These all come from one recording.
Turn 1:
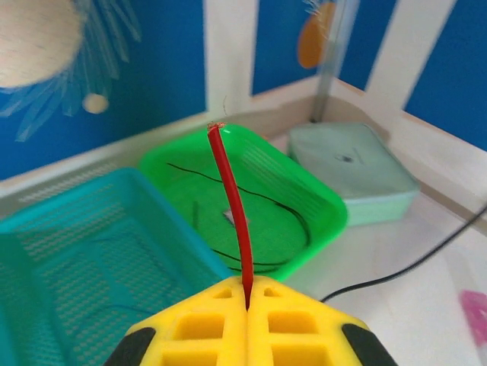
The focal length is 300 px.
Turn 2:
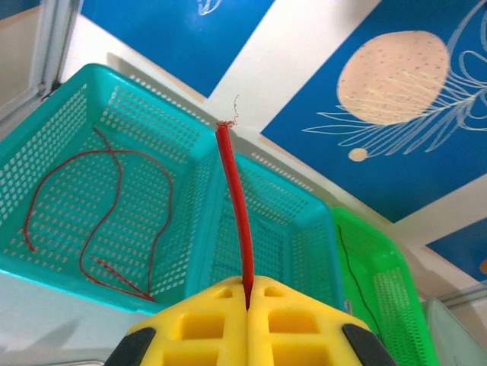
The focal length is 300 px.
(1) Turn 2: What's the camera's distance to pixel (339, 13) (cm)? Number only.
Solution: 44.7
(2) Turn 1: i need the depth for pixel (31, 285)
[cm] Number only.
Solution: 47.3
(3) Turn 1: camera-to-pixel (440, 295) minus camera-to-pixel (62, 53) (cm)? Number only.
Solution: 8.6
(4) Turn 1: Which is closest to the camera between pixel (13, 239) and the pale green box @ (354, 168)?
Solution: pixel (13, 239)
